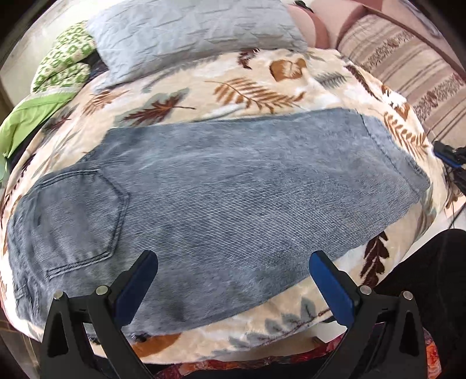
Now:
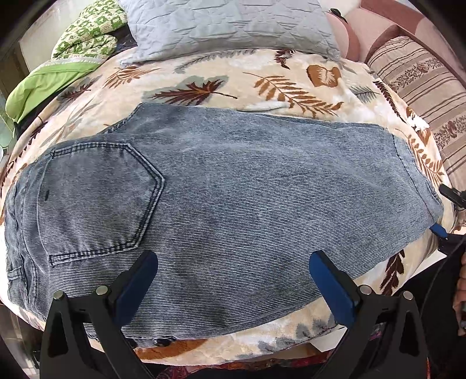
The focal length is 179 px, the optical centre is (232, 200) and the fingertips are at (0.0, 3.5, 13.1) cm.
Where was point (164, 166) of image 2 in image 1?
[127, 185]
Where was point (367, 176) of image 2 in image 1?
[330, 161]
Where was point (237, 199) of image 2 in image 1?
[188, 205]
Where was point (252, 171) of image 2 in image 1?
[199, 178]
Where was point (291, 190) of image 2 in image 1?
[238, 189]
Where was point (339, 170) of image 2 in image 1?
[291, 161]
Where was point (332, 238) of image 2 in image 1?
[289, 231]
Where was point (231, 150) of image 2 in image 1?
[180, 161]
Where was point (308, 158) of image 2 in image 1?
[256, 155]
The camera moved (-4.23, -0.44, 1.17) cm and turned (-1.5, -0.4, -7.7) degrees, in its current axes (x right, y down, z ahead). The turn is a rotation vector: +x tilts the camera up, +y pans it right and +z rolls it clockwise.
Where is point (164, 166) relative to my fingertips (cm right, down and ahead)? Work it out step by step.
In image 1: (127, 185)
Lens distortion: too large to triangulate
Estimated depth ≈ 15.0 cm
Right of the camera ≈ -6.1 cm
Down from the camera ≈ -3.0 cm
From the fingertips = (right, down, depth) - fingertips = (-6.1, -3.0, 15.0) - (0.0, 3.5, 13.1) = (-6.1, -6.5, 1.9) cm
Between the fingers? no
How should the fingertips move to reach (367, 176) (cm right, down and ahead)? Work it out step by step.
In image 1: (330, 161)
Lens distortion: too large to triangulate
Estimated depth ≈ 16.5 cm
Right of the camera ≈ 15.9 cm
Down from the camera ≈ -2.9 cm
From the fingertips = (right, down, depth) - fingertips = (15.9, -2.9, 16.5) - (0.0, 3.5, 13.1) = (15.9, -6.4, 3.4) cm
Between the fingers? no
